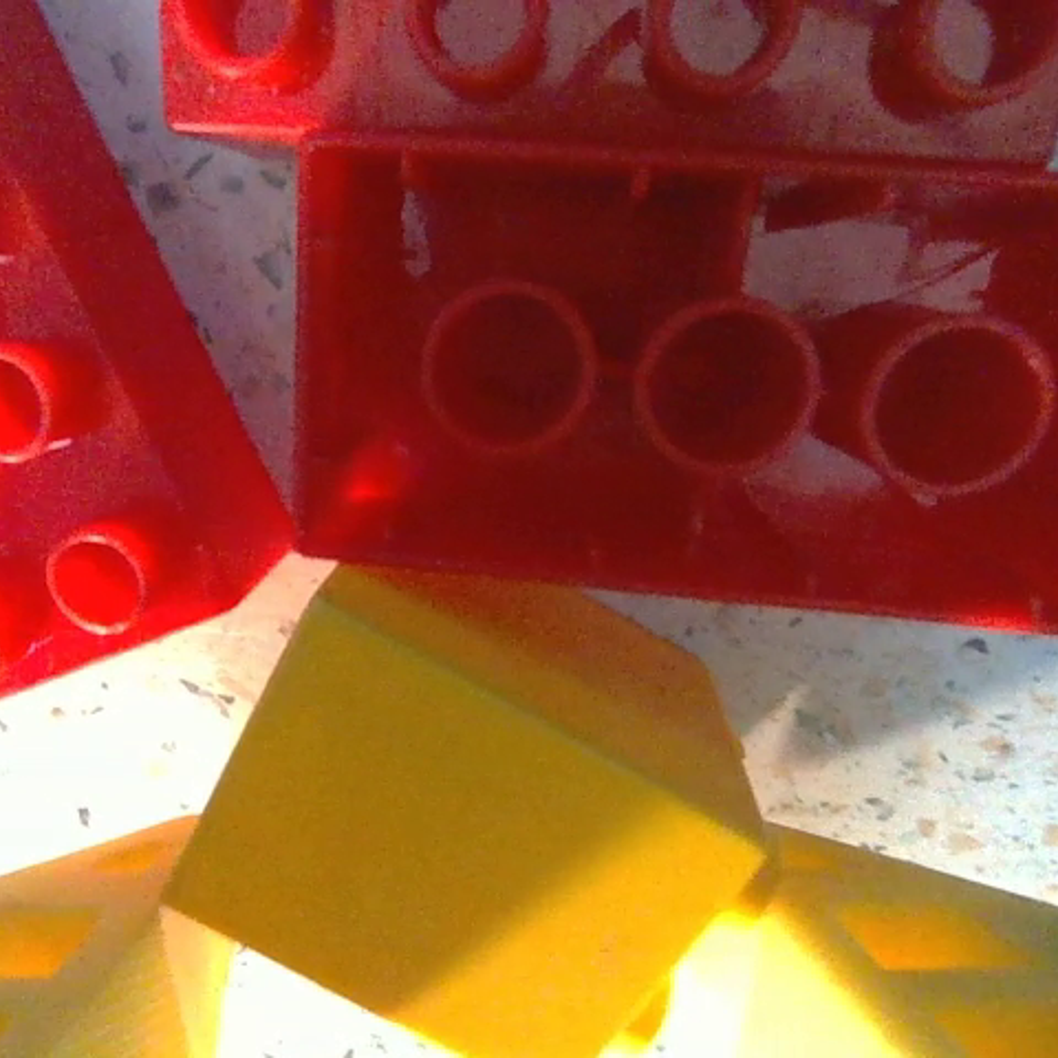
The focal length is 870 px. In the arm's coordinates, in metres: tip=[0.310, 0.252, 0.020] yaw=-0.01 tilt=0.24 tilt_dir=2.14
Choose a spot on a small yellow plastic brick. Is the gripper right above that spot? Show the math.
Small yellow plastic brick: at (463, 838)
Going straight down, the gripper lands at: (457, 858)
Offset right in the picture ≈ 0.003 m
Offset up in the picture ≈ 0.018 m
Picture right, in the arm's axes = (cos(yaw), sin(yaw)) = (cos(-0.01), sin(-0.01)) = (1.000, -0.010)
Picture up, in the arm's axes = (-sin(yaw), cos(yaw)) = (0.010, 1.000)
Move = offset right * picture right + offset up * picture up = 0.003 * (1.000, -0.010) + 0.018 * (0.010, 1.000) = (0.003, 0.018) m
Goal = tip + move = (0.310, 0.252) + (0.003, 0.018) = (0.313, 0.270) m
Length of the move = sqrt(0.003^2 + 0.018^2) = 0.018 m
Lined up (within 0.02 m)? 0.018 < 0.02, so yes
